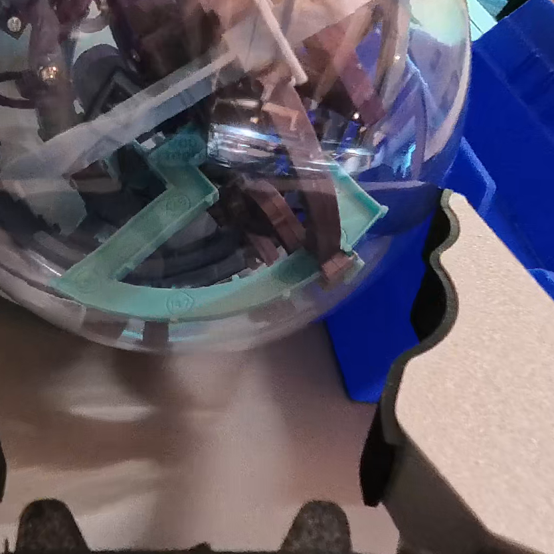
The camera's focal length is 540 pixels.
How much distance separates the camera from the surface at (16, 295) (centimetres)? 12.1 centimetres.
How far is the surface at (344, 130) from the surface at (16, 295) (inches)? 3.3 inches.
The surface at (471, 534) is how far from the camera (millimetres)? 68 millimetres.
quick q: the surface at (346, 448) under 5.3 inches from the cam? No.
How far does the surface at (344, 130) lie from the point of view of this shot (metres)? 0.117 metres.
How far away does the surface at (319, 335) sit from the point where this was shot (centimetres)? 24.6 centimetres.
